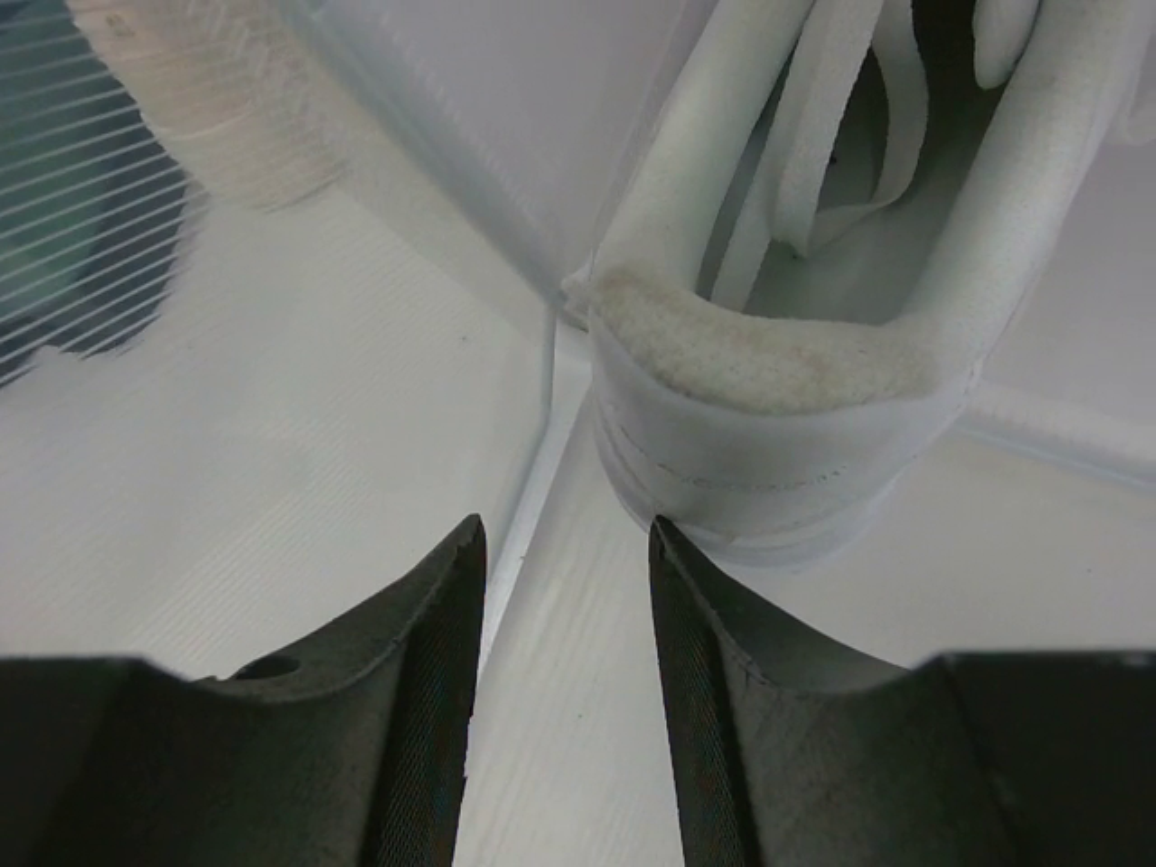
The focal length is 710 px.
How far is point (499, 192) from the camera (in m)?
0.161
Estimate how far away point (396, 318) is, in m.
0.278
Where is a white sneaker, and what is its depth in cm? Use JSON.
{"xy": [777, 362], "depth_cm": 11.2}
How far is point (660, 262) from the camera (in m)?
0.121
